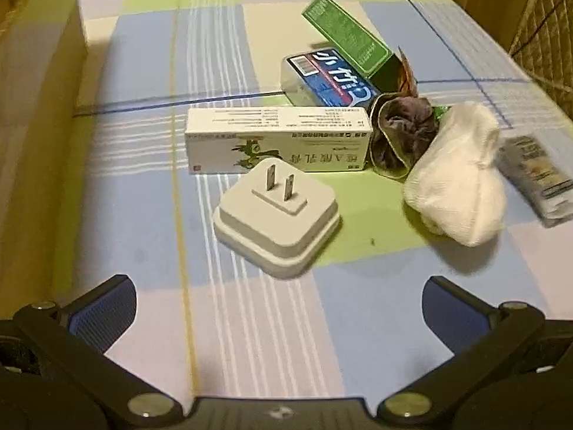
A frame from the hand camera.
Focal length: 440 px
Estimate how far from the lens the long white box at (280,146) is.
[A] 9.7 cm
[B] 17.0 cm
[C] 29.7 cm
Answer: C
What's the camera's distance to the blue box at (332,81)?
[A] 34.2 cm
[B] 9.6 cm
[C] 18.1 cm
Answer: A
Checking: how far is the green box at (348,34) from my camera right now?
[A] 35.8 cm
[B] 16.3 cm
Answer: A
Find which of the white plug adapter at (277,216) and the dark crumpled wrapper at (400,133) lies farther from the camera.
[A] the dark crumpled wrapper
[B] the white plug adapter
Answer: A
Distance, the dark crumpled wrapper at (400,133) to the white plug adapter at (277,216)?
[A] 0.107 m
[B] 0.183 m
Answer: A
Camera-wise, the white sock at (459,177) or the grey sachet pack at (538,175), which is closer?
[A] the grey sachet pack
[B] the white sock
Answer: B
